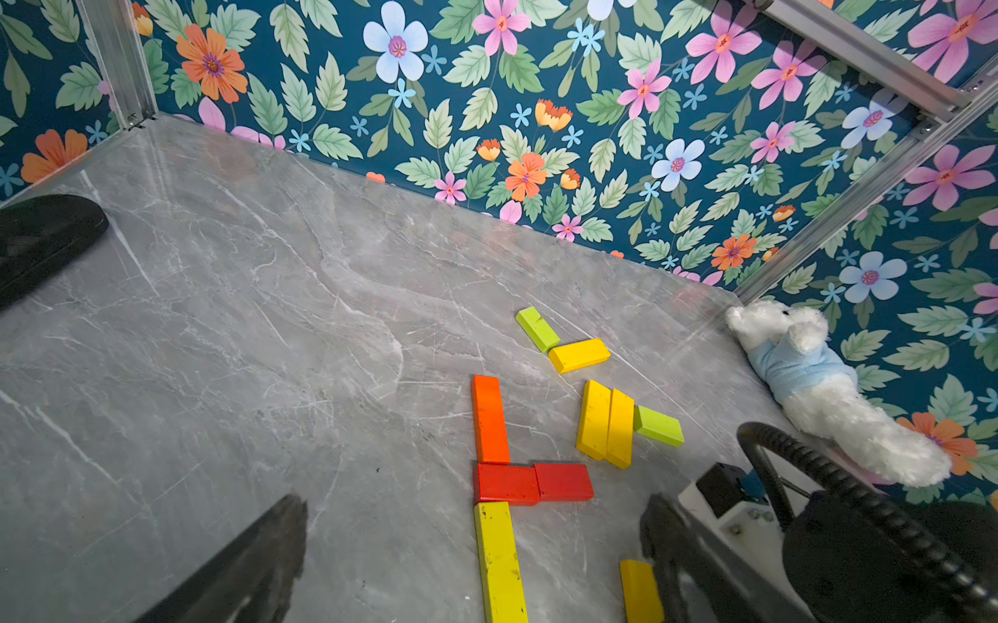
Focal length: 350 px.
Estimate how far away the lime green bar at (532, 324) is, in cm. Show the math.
Real size ≈ 6.3 cm
Edge pixels: (521, 310), (552, 347)
Apparent size = √((552 − 521)² + (347 − 310)²) = 48 px
Distance = focal length × real size ÷ apparent size = 350 × 6.3 ÷ 48 = 45.9 cm
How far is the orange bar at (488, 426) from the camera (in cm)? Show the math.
Real size ≈ 8.6 cm
Edge pixels: (481, 376), (494, 463)
Apparent size = √((494 − 481)² + (463 − 376)²) = 88 px
Distance = focal length × real size ÷ apparent size = 350 × 8.6 ÷ 88 = 34.2 cm
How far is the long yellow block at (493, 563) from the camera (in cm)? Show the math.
Real size ≈ 3.1 cm
Edge pixels: (480, 565), (517, 560)
Apparent size = √((517 − 480)² + (565 − 560)²) = 37 px
Distance = focal length × real size ÷ apparent size = 350 × 3.1 ÷ 37 = 29.3 cm
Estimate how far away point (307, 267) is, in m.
0.415
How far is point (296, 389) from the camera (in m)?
0.321
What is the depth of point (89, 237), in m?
0.329
